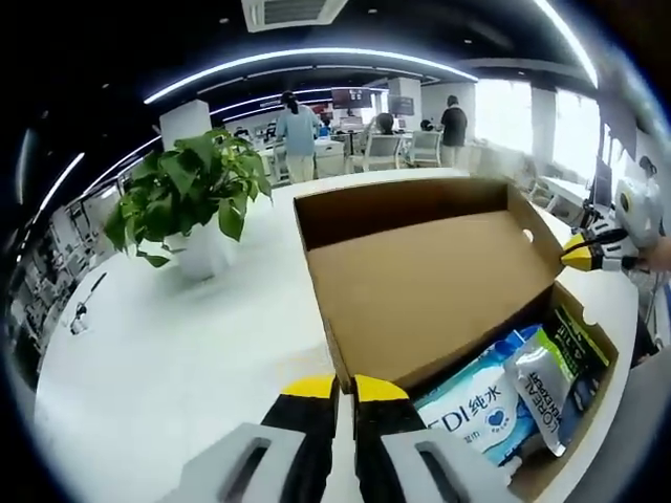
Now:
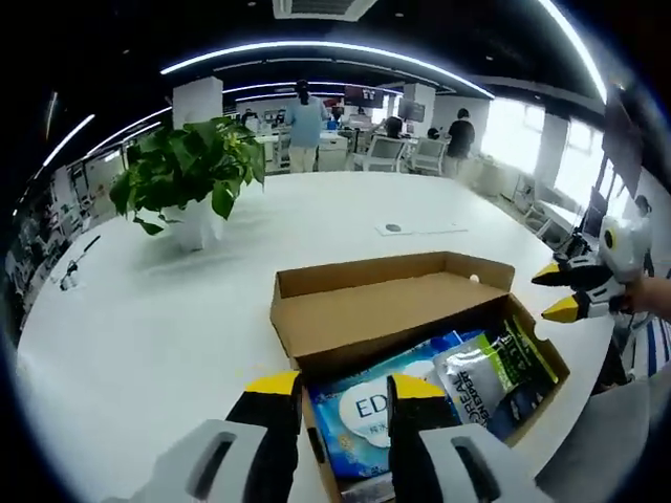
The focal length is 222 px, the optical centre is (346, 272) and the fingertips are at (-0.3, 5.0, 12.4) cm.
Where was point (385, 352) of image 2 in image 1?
[451, 367]
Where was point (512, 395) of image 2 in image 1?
[574, 387]
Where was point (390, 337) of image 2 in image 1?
[458, 352]
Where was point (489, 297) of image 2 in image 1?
[538, 288]
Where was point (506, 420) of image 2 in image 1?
[573, 413]
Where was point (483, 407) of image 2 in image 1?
[554, 405]
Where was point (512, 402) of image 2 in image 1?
[575, 394]
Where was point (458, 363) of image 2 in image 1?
[526, 364]
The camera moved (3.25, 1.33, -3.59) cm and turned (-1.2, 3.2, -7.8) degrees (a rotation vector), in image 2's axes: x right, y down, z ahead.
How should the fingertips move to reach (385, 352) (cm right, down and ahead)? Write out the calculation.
In image 1: (451, 367)
Lens distortion: too large to triangulate
Depth ~ 20.8 cm
Right of the camera ~ 3.9 cm
Down from the camera ~ 7.9 cm
From the fingertips = (right, down, depth) - fingertips = (3.9, 7.9, 20.8) - (-0.3, 5.0, 12.4) = (4.2, 2.9, 8.4) cm
Would the fingertips close on that exact spot? no
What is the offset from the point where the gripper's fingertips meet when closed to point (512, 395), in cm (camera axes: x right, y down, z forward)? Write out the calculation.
In image 1: (574, 387)
Lens distortion: too large to triangulate
Depth ~ 15.3 cm
Right of the camera ~ 17.1 cm
Down from the camera ~ 12.6 cm
From the fingertips = (right, down, depth) - fingertips = (17.1, 12.6, 15.3) - (-0.3, 5.0, 12.4) = (17.4, 7.6, 2.9) cm
Would the fingertips close on that exact spot? no
